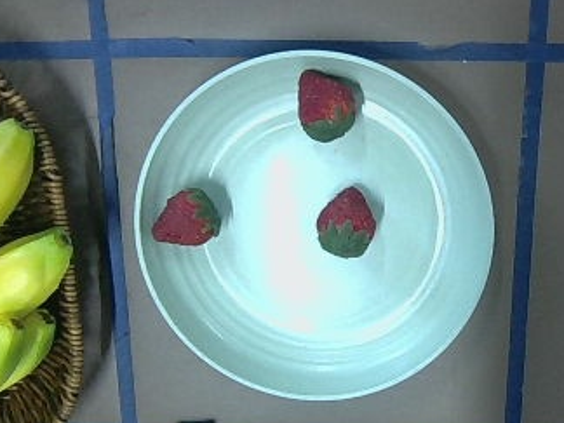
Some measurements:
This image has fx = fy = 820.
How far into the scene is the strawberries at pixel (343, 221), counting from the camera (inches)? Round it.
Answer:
approx. 17 in
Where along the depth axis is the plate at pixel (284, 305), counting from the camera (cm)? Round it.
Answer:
approx. 48 cm
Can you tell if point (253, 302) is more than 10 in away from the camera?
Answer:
yes
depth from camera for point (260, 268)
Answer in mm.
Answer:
approx. 476 mm
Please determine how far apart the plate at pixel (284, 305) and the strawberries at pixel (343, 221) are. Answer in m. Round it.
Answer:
approx. 0.07 m
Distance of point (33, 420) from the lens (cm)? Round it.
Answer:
approx. 50 cm
